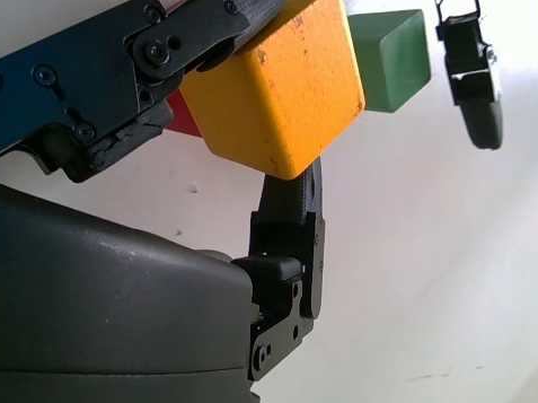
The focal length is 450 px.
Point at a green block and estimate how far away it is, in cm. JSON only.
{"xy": [389, 40], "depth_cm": 24.1}
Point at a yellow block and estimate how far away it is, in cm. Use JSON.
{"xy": [269, 110], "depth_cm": 13.0}
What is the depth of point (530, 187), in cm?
48.2
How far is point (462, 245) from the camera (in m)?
0.42
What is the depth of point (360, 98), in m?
0.15
